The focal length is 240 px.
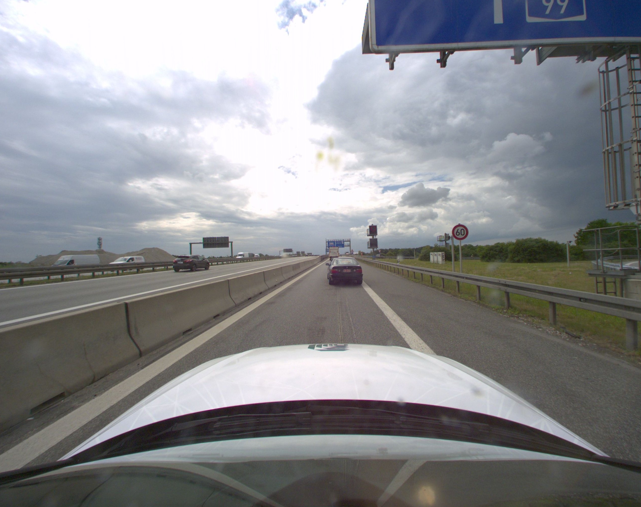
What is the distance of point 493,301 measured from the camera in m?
7.33

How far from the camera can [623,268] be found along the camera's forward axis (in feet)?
20.7

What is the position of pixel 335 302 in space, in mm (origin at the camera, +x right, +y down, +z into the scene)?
(465, 1494, 7560)

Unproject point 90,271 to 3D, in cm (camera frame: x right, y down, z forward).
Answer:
(-1579, 122, 1714)

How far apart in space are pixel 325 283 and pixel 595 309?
968 centimetres

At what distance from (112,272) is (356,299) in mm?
23862

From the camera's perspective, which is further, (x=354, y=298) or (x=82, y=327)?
(x=354, y=298)

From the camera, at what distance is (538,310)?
238 inches

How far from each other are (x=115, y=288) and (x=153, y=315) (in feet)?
32.9

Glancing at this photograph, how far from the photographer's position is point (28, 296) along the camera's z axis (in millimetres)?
9892

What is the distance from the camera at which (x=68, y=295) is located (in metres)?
9.95

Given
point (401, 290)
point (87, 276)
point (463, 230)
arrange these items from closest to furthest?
point (401, 290) → point (463, 230) → point (87, 276)

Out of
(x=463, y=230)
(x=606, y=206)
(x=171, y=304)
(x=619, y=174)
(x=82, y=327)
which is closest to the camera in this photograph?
(x=82, y=327)

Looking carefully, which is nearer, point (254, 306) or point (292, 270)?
point (254, 306)

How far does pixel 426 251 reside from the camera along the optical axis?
5252cm

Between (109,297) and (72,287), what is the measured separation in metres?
5.53

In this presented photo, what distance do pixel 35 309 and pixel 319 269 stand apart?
18.6 m

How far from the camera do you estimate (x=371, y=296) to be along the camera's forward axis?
864cm

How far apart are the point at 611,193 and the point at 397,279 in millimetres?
8913

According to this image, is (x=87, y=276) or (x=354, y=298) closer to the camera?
(x=354, y=298)

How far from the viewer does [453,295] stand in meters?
8.74

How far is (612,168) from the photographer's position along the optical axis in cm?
589

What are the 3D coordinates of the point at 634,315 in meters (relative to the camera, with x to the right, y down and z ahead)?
(4.66, 0.91, 3.55)
